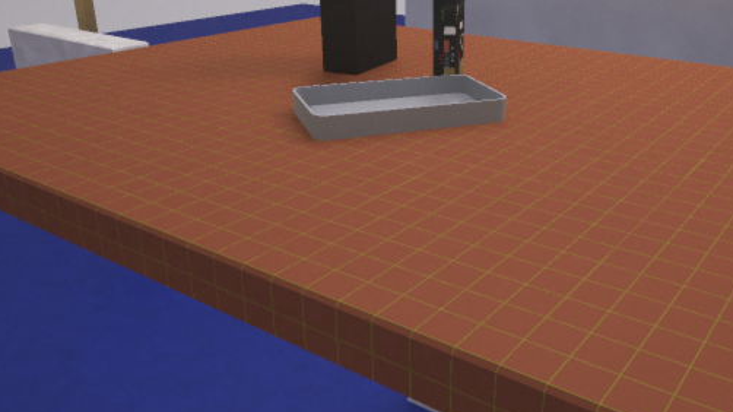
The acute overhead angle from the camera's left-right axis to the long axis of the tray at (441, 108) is 16 degrees.
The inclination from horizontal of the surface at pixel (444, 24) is 90 degrees.
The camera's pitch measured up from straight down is 67 degrees.
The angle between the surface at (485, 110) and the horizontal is 90 degrees.
